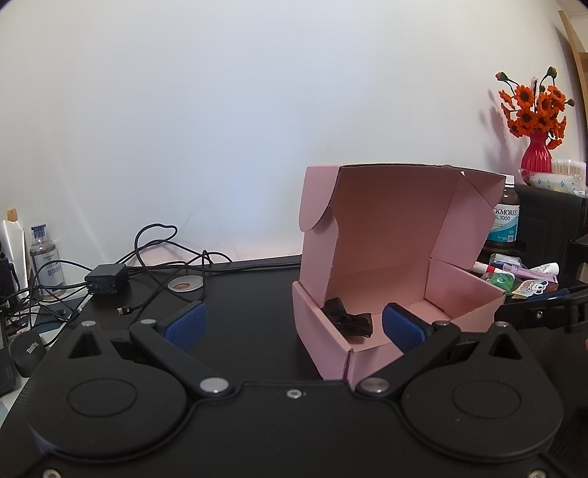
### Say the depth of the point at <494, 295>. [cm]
Approximately 21 cm.

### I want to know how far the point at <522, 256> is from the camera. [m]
Close to 0.42 m.

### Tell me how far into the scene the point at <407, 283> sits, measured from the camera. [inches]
Around 12 in.

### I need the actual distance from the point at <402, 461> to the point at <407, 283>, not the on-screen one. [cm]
Straight line: 28 cm.

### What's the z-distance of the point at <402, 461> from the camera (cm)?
Roughly 3 cm from the viewpoint.

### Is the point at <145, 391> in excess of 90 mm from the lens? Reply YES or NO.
NO.

